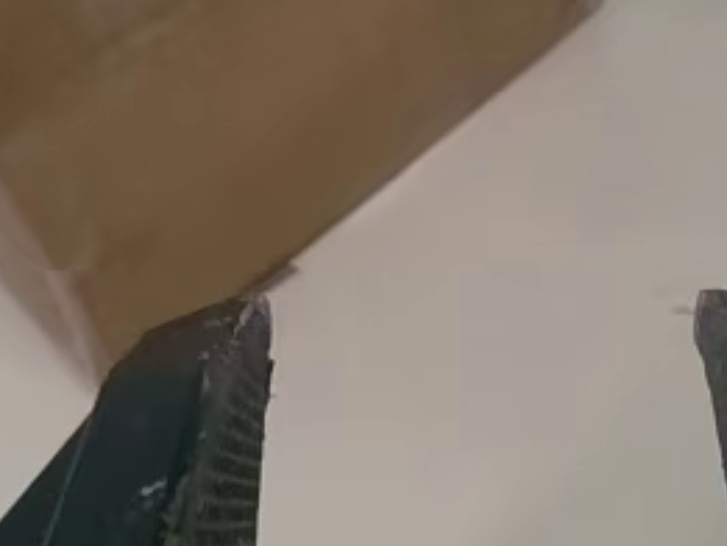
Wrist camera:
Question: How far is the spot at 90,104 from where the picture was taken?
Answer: Around 0.232 m.

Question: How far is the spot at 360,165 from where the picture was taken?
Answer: Around 0.294 m.

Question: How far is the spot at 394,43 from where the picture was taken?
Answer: Around 0.285 m.

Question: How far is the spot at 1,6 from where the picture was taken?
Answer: Around 0.212 m.

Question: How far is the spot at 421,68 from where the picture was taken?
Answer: Around 0.297 m.

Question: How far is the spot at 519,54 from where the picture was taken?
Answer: Around 0.325 m.

